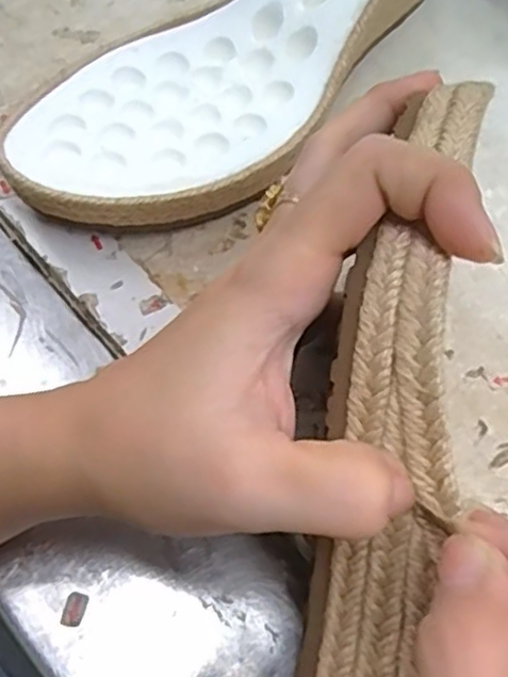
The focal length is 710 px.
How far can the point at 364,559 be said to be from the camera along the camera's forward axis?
0.602 ft

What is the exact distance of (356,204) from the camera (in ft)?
0.570

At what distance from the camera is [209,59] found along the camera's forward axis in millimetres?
300

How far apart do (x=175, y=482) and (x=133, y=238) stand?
145 mm

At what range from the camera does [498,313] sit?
27.8cm

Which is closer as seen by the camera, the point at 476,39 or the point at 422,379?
the point at 422,379

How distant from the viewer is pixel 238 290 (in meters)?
0.182

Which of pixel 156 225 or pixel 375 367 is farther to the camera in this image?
pixel 156 225

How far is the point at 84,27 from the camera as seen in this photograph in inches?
13.27

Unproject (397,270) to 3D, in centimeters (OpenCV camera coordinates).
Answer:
(3.6, -1.7, 17.8)

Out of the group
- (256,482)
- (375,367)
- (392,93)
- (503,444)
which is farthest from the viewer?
(503,444)

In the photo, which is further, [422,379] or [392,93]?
[392,93]

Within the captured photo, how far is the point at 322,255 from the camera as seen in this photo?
17.7 cm

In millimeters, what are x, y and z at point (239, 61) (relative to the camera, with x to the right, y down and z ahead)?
(-6, -117, 298)

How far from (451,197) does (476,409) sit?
11.5 centimetres

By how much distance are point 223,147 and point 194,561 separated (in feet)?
0.508

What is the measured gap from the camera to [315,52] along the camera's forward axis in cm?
29.2

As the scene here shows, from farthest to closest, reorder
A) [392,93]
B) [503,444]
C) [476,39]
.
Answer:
[476,39] → [503,444] → [392,93]

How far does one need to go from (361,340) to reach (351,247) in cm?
2.4

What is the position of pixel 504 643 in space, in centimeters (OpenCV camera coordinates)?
(4.5, 5.5, 13.1)

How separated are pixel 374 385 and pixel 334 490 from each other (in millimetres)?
34

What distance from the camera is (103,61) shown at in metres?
0.293

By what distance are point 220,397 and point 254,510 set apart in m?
0.028
